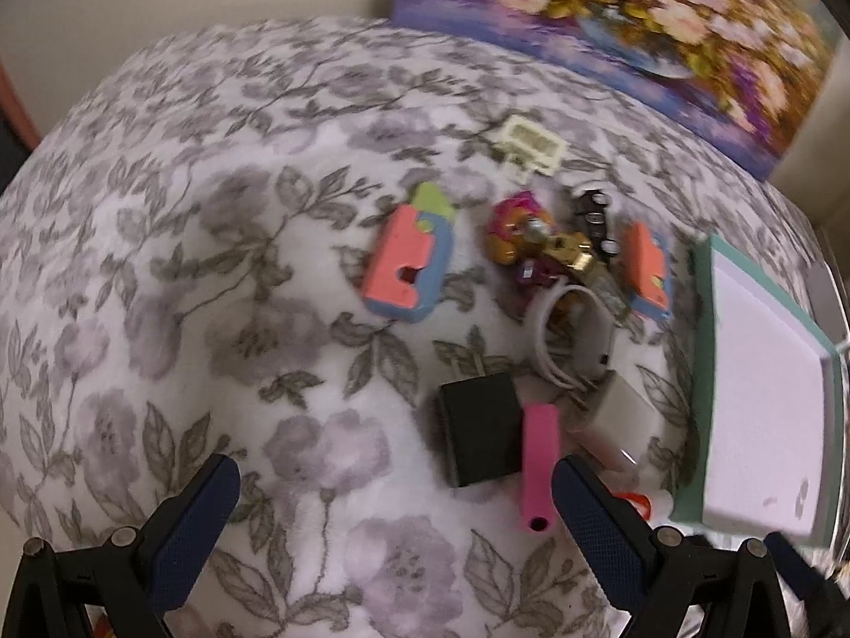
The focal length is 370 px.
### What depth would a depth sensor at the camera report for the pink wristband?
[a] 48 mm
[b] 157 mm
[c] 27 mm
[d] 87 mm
[b]

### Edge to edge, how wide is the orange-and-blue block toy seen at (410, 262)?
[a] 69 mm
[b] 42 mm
[b]

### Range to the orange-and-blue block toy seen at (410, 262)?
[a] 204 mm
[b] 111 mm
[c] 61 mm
[a]

